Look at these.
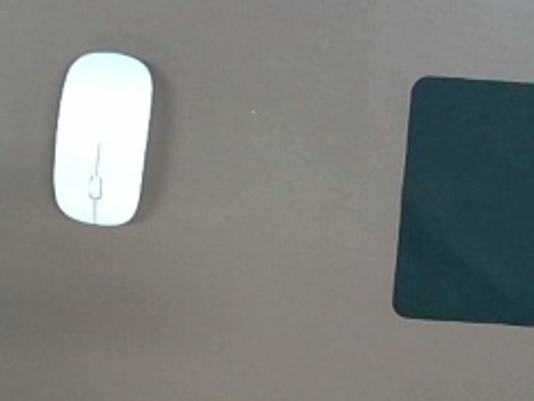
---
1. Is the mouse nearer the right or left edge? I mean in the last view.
Left
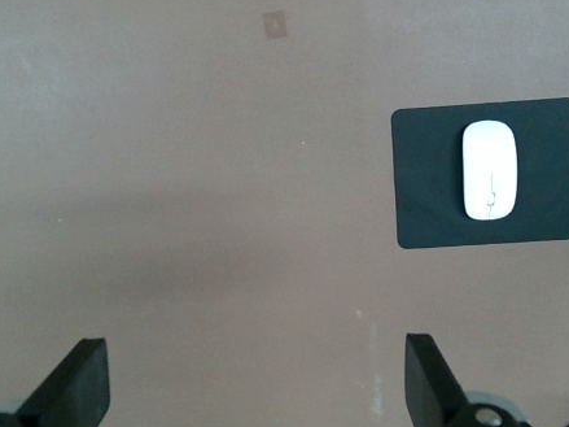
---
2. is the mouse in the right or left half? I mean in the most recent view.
Right
